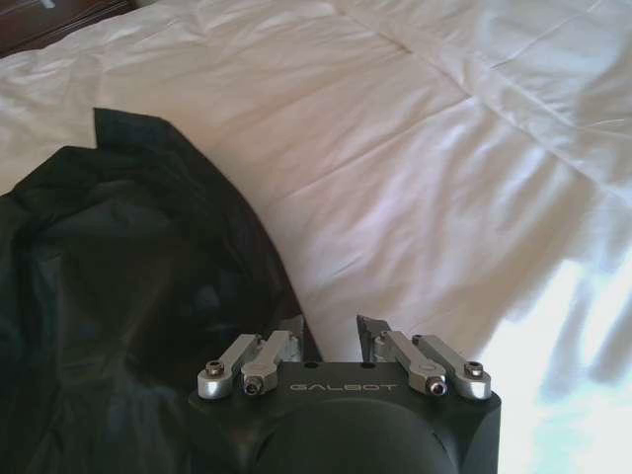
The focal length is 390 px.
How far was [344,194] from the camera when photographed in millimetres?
403

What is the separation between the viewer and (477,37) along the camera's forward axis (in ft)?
1.516

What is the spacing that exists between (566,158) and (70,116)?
87.1 centimetres

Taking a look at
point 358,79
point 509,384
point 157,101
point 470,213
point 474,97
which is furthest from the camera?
point 157,101

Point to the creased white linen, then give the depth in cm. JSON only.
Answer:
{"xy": [415, 168], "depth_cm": 39.8}

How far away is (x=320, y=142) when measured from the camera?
1.542 ft

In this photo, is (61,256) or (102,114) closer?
(61,256)

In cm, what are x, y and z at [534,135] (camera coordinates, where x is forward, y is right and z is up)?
(36.6, 21.2, 9.9)

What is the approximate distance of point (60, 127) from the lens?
0.757 meters

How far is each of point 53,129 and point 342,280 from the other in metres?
0.728

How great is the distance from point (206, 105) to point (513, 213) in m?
0.508

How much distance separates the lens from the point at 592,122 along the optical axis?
34.4cm

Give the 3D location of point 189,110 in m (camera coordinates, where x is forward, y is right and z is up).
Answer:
(0.647, -0.206, 0.218)

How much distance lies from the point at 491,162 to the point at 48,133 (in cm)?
79.7

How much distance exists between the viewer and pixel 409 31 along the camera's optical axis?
55.7cm

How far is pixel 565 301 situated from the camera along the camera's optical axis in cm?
26.4

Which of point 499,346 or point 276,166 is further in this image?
point 276,166

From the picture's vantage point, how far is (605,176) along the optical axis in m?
0.309
